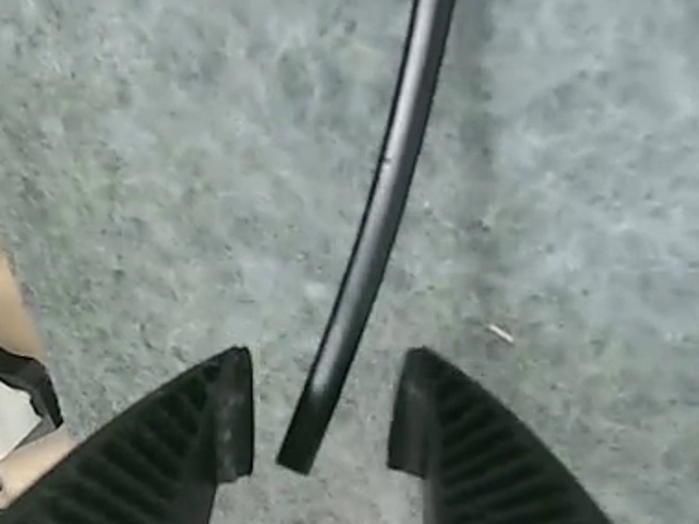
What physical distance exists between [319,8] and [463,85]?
0.075 feet

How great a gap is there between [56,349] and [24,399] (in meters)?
0.023

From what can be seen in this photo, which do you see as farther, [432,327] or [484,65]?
[432,327]

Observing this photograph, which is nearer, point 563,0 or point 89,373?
point 563,0

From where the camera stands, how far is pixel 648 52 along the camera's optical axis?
102mm

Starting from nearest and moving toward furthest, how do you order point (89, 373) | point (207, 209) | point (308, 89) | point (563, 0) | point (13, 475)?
point (563, 0)
point (308, 89)
point (207, 209)
point (89, 373)
point (13, 475)

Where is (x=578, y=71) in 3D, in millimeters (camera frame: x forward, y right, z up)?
(107, 29, 24)

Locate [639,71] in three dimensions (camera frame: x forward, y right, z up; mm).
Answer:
(104, 36, 24)

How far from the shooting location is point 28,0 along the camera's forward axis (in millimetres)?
136

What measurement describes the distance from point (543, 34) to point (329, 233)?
4.9 cm

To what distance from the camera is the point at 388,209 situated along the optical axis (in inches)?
4.55

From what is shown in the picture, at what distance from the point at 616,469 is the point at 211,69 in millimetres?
93

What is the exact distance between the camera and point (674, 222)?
0.113 meters

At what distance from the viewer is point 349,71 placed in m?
0.120

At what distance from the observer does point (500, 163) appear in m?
0.118

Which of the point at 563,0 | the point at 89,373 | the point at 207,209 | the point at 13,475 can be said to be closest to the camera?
the point at 563,0

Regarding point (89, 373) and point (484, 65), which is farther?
point (89, 373)

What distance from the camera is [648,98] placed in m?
0.105

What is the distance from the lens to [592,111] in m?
0.109

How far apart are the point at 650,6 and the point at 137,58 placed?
7.8cm

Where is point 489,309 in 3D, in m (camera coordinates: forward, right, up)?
(0.133, 0.022, -0.007)

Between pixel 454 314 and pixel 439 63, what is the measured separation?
0.143 ft

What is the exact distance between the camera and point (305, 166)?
132 millimetres
